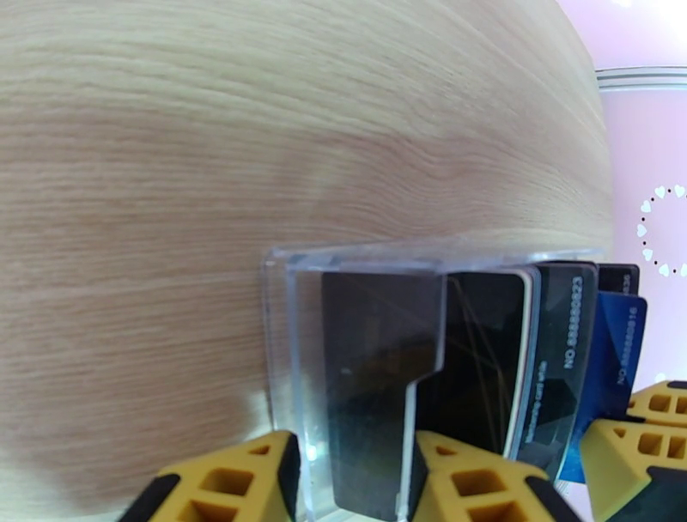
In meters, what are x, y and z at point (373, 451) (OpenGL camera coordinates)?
(0.008, -0.054, -0.096)

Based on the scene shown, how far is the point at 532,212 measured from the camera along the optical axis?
209mm

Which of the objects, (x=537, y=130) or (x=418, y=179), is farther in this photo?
(x=537, y=130)

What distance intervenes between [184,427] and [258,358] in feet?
0.097

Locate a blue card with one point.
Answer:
(620, 360)

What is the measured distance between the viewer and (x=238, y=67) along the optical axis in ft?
0.277

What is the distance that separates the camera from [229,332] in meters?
0.091

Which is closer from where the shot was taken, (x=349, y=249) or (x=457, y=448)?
(x=457, y=448)

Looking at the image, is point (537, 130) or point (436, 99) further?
point (537, 130)

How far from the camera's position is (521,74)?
0.649ft

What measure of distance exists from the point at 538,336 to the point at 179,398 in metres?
0.099

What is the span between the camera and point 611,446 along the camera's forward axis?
8.2 cm

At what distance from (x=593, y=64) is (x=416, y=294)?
0.661 m

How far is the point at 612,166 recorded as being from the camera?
511 mm

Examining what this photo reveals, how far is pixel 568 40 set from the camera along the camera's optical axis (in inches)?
12.33

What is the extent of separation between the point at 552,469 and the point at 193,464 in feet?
0.363

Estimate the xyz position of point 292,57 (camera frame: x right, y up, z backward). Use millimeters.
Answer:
(-16, 63, -94)

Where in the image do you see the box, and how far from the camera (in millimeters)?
(280,343), 100 millimeters

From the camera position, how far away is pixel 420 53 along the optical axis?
130 mm
